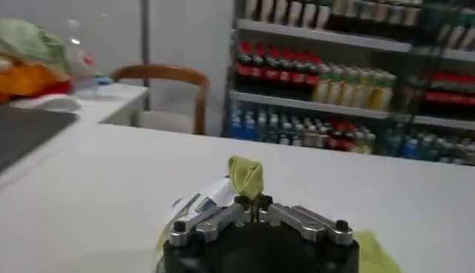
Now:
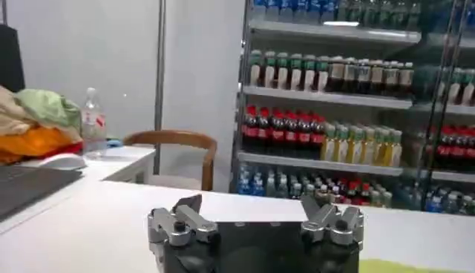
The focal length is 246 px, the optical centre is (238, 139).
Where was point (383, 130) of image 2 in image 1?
[377, 73]
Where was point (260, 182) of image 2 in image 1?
[251, 121]
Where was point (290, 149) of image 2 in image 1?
[283, 89]
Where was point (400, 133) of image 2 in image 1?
[393, 77]
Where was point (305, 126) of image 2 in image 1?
[300, 66]
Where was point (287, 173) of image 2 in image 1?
[278, 113]
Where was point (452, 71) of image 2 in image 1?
[459, 12]
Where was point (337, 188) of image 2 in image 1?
[324, 129]
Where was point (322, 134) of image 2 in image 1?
[316, 75]
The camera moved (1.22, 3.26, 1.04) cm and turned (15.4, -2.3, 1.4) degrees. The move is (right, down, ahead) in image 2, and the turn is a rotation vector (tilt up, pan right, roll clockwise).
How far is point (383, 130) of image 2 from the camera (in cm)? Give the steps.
Same point in image 1: (377, 73)
Lens distortion: small
Corrected for the turn = (377, 73) rotated by (-15.4, 2.3, -1.4) degrees = (384, 137)
Parallax in y = 137 - 130 = 7 px, too small to triangulate
Depth by eye: about 133.2 cm
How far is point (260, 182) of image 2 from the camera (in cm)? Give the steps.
Same point in image 1: (251, 121)
Lens distortion: small
Corrected for the turn = (251, 121) rotated by (-15.4, 2.3, -1.4) degrees = (262, 187)
Parallax in y = 187 - 182 = 5 px, too small to triangulate
Depth by eye: about 135.5 cm
